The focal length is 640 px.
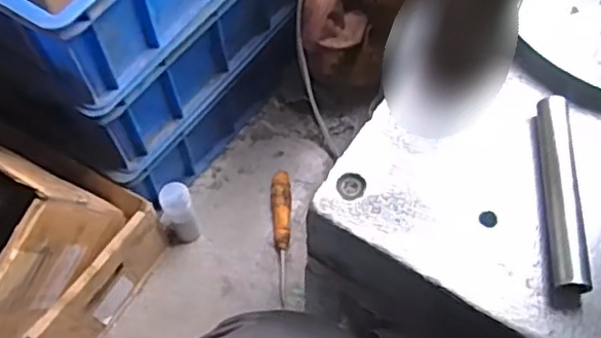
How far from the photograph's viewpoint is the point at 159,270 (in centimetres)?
90.7

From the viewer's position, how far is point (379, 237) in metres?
0.449

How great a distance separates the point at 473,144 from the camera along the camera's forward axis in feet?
1.630

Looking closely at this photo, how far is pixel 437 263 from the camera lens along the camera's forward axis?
442mm

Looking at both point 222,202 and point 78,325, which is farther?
point 222,202

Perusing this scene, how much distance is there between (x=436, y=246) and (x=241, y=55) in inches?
21.03

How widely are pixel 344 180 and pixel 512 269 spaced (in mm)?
135

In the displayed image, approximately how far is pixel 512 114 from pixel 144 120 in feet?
1.497

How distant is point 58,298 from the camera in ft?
2.536

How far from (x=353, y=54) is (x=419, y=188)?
21.40 inches

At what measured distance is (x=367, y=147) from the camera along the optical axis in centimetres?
48.6

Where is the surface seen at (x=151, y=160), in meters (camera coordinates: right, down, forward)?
(-0.191, -0.011, 0.842)

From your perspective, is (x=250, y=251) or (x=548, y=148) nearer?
(x=548, y=148)

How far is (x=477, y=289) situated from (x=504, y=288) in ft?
0.060

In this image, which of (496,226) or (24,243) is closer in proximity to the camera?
(496,226)

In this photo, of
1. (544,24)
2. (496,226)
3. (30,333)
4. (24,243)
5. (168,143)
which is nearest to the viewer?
(496,226)

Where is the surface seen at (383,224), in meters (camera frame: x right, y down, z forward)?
(0.059, 0.039, 0.455)

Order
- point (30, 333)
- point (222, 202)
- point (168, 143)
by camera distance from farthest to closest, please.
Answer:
point (222, 202) > point (168, 143) > point (30, 333)

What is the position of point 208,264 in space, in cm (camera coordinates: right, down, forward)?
(-12.7, 13.3, 91.5)

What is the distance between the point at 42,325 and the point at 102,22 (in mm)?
357

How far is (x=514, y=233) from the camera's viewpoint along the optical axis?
0.452 metres

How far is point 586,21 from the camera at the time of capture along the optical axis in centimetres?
52.2

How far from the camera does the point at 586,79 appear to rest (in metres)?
0.496
